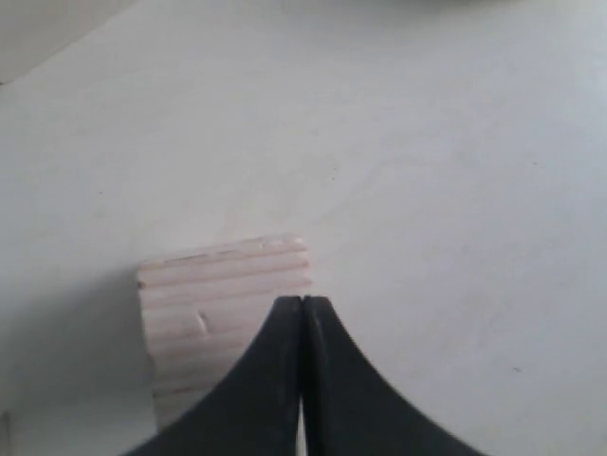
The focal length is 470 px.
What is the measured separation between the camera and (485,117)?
202 millimetres

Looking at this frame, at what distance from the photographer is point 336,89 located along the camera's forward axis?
0.635 feet

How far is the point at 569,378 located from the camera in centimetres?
20.5

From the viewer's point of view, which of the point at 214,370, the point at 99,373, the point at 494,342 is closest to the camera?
the point at 214,370

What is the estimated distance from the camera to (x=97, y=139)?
180mm

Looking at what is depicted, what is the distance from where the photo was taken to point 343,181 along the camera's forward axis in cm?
19.3

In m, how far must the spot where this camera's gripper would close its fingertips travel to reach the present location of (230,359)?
0.031

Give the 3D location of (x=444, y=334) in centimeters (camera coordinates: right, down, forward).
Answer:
(6.0, 5.4, 19.7)

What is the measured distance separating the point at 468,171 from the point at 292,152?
76mm

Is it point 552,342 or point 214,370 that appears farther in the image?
point 552,342

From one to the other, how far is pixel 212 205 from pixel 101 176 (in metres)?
0.043

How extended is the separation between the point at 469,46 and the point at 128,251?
0.164 metres

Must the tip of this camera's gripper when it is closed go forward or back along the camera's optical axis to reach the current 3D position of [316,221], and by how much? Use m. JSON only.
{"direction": "forward", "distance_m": 0.071}

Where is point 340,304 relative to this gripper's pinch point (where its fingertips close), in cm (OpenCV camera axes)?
(1.4, 0.8, 7.2)

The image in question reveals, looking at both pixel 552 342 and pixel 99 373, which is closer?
pixel 99 373

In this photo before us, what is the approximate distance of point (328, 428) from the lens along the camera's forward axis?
0.064 m

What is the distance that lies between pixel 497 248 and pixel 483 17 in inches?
3.91

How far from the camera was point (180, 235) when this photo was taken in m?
0.183

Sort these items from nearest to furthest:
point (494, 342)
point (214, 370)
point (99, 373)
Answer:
point (214, 370), point (99, 373), point (494, 342)

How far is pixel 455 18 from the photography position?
0.661 ft

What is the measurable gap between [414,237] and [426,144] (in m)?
0.039

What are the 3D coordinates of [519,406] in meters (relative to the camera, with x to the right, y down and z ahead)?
(0.093, 0.085, 0.201)

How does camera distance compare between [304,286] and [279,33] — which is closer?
[304,286]

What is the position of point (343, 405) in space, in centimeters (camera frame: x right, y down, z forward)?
(0.6, 3.0, 7.1)

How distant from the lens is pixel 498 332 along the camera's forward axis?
7.90 inches

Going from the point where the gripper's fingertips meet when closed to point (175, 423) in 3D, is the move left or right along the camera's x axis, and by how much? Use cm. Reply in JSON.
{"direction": "left", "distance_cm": 1.9}

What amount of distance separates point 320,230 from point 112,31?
0.368ft
